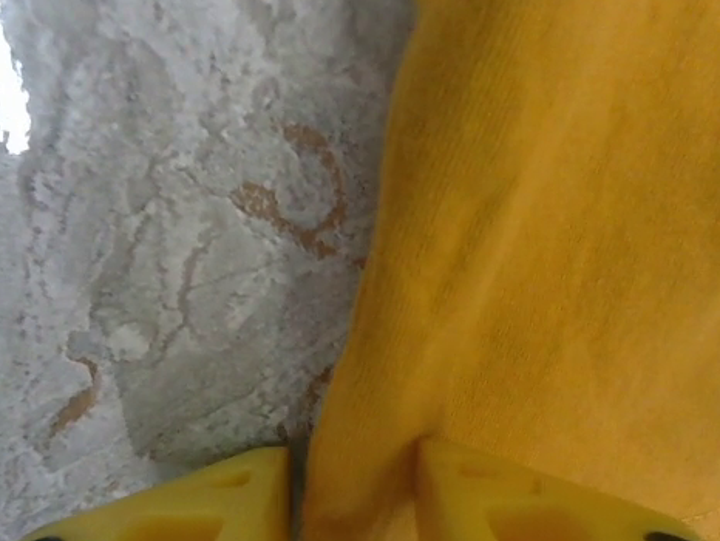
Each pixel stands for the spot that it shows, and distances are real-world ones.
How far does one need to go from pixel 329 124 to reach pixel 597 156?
3.4 centimetres

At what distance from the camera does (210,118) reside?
6.8 centimetres

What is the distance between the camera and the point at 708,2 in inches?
2.77

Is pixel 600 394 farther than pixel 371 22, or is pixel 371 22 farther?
pixel 600 394

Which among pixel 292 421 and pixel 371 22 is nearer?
pixel 371 22

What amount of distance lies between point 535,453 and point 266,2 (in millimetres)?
77

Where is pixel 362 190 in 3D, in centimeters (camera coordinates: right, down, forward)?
(0.0, -1.0, 7.6)

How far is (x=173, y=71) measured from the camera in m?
0.07

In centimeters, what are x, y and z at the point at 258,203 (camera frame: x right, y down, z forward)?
(-1.3, -0.8, 7.4)

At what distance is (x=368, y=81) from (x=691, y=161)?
0.04 meters

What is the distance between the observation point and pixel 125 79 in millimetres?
64

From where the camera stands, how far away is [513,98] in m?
0.07

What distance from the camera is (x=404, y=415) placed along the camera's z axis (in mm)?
83

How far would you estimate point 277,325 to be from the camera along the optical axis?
83 millimetres

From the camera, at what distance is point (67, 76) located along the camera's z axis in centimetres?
6.3

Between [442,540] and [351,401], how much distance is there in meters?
0.02

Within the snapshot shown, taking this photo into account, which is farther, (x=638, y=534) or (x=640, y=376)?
(x=640, y=376)

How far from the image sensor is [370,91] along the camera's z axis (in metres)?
0.07

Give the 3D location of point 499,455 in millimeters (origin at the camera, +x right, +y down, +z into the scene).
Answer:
(22, 29, 95)

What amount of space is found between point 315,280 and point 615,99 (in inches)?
1.74

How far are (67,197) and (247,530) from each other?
0.04 meters
